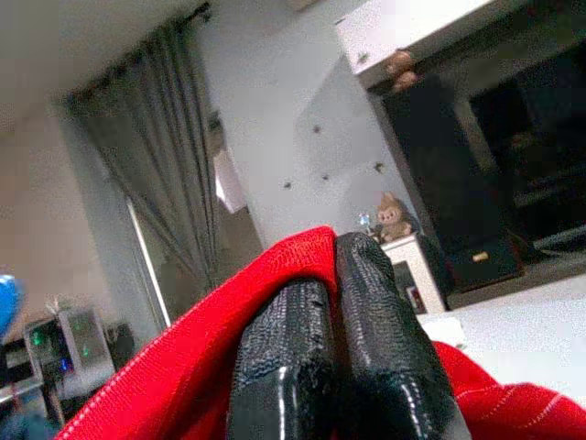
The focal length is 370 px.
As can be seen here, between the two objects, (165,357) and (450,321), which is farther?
(450,321)

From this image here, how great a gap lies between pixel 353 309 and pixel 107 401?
45 mm

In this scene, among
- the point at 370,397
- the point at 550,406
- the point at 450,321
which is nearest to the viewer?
the point at 370,397

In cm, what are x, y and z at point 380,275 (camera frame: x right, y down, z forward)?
(1.7, 1.2, 7.3)

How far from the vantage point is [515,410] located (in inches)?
3.54

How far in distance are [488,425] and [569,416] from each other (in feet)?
0.062

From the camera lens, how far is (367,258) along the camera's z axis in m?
0.078

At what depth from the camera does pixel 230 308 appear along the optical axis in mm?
68

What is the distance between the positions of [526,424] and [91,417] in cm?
9.5

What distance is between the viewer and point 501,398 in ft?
0.304

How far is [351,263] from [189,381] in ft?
0.124

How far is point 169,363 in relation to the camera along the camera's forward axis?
6.5 centimetres

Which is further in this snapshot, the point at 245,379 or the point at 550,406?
the point at 550,406

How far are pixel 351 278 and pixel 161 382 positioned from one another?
39mm

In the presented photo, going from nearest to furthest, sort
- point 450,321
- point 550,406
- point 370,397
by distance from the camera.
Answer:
point 370,397 → point 550,406 → point 450,321

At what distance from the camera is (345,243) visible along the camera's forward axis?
85mm

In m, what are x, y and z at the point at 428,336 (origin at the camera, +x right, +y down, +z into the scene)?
(0.023, 0.021, 0.064)

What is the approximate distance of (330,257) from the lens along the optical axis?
7.9 centimetres

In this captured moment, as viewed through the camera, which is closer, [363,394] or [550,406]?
[363,394]

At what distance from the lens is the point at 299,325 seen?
6.1 cm

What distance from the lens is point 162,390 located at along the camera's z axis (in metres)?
0.062

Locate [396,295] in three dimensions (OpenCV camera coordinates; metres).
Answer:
(0.019, 0.015, 0.067)
